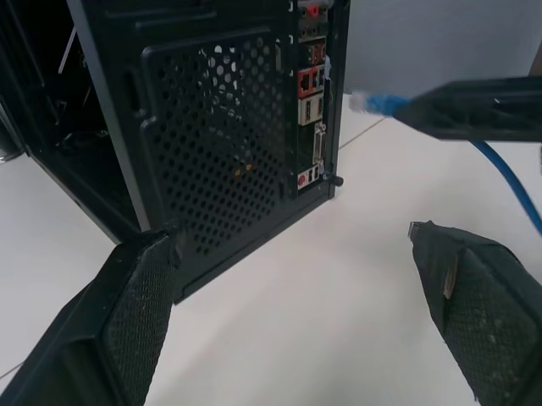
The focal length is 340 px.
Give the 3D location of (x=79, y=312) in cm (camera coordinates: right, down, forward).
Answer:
(-3.5, 2.0, 6.0)

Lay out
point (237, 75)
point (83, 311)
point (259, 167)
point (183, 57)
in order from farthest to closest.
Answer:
point (259, 167), point (237, 75), point (183, 57), point (83, 311)

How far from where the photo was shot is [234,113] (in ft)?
0.672

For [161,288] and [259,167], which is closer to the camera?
[161,288]

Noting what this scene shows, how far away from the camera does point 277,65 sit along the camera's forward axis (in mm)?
215

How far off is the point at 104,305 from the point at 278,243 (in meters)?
0.222

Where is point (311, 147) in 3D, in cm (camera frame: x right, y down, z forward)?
(3.3, -4.8, 27.7)

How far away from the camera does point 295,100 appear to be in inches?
9.50

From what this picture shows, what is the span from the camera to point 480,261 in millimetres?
69

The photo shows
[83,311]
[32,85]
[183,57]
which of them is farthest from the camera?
[32,85]

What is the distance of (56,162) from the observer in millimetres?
387

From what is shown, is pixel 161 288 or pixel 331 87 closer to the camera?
pixel 161 288

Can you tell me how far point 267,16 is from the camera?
19.4 centimetres

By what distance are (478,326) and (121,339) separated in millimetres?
72

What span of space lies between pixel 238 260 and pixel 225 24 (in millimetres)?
164

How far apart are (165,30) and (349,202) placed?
22.5 centimetres

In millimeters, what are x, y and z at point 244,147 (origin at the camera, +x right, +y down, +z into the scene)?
(-18, -38, 222)

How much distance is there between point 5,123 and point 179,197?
0.344 metres

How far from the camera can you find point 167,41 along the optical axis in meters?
0.158

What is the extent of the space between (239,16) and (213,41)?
0.85 inches

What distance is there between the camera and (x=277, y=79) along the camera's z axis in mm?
220

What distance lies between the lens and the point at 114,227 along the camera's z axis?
28.5 cm
